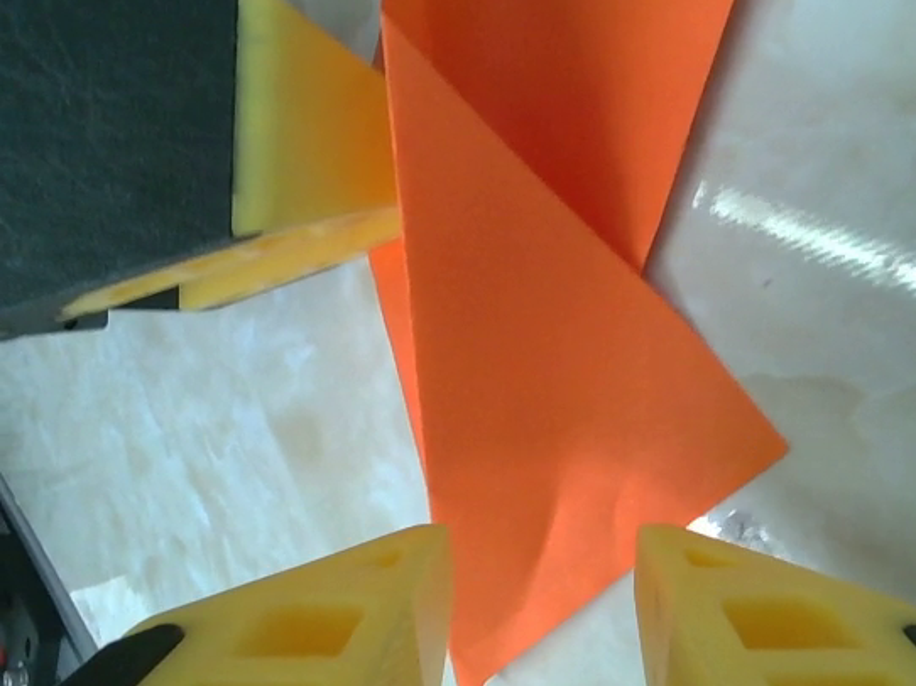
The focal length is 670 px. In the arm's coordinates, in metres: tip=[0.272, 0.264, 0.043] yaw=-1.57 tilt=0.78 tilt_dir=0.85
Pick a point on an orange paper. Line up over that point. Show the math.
Orange paper: at (553, 19)
Going straight down, the gripper lands at: (653, 505)
Gap right in the picture: about -0.017 m
Gap up in the picture: about 0.091 m
Picture right, in the arm's axes = (cos(yaw), sin(yaw)) = (cos(-1.57), sin(-1.57)) = (0.001, -1.000)
Picture up, in the arm's axes = (-sin(yaw), cos(yaw)) = (1.000, 0.001)
Move = gap right * picture right + gap up * picture up = -0.017 * (0.001, -1.000) + 0.091 * (1.000, 0.001) = (0.091, 0.017) m
Goal = tip + move = (0.272, 0.264) + (0.091, 0.017) = (0.363, 0.281) m
Distance to move = sqrt(0.091^2 + 0.017^2) = 0.093 m
Already lined up (within 0.02 m)? 0.093 >= 0.02, so no
